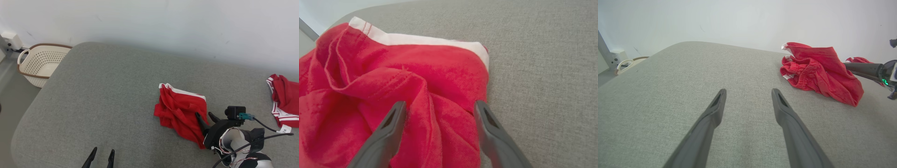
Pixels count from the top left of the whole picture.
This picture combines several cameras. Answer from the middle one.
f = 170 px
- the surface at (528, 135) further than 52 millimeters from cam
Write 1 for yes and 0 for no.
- 1
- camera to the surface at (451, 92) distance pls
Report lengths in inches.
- About 4.9 inches.
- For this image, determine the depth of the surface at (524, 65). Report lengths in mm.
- About 150 millimeters.
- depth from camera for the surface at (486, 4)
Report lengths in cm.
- About 22.6 centimeters.
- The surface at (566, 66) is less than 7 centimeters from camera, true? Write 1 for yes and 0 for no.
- 0
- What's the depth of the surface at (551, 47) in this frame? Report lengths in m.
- About 0.154 meters.
